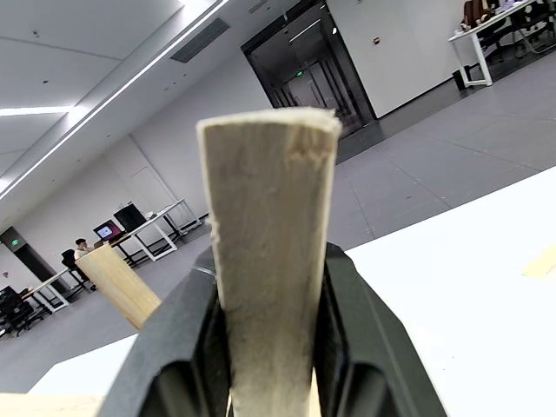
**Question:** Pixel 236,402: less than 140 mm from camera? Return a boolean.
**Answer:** True

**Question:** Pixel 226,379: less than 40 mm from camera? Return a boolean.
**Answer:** False

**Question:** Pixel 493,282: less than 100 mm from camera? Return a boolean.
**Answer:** False

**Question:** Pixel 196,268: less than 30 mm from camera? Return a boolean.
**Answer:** False

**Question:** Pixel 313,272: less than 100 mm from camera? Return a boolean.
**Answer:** True

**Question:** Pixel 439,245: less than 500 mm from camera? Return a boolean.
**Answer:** True

